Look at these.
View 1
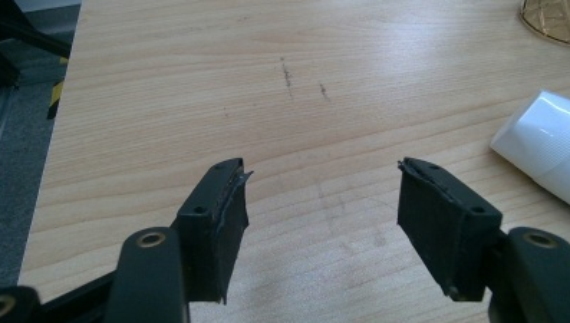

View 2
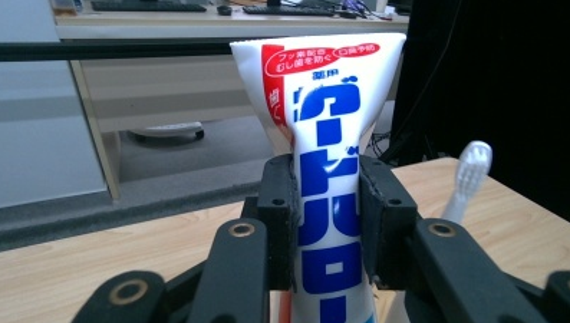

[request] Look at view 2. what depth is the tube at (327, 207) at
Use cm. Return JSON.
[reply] {"value_cm": 8.9}
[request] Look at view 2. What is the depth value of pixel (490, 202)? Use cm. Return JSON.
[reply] {"value_cm": 48.4}
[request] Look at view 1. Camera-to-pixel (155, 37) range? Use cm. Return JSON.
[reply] {"value_cm": 24.0}
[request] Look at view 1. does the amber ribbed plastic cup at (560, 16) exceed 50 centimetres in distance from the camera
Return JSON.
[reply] {"value": false}
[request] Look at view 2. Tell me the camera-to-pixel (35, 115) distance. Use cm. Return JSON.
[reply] {"value_cm": 105.7}
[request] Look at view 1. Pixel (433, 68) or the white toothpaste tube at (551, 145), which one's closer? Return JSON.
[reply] {"value": "white toothpaste tube at (551, 145)"}
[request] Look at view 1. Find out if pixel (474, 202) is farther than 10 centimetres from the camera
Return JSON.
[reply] {"value": false}
